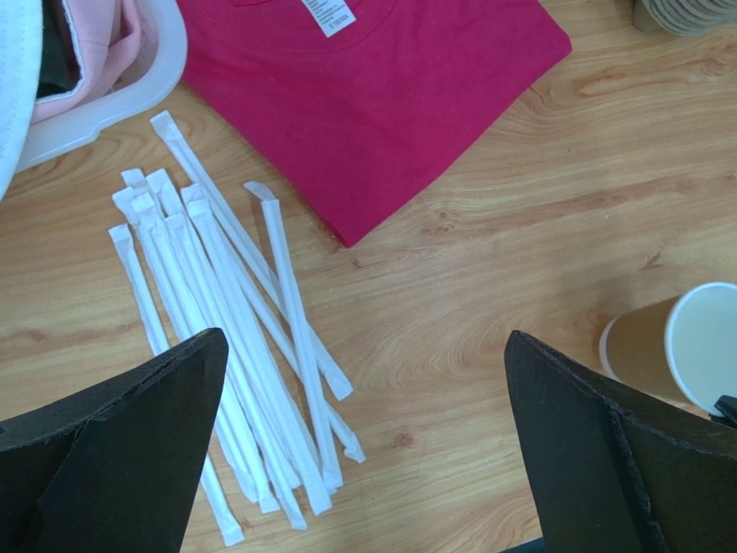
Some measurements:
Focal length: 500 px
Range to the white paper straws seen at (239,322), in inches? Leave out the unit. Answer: 13.8
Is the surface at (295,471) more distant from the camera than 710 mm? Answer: No
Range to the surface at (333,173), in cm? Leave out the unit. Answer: 35.3
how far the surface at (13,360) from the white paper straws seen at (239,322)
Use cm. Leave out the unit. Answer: 15.1
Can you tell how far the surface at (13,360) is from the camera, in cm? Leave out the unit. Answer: 33.1
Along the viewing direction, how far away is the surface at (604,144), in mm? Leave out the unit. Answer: 419
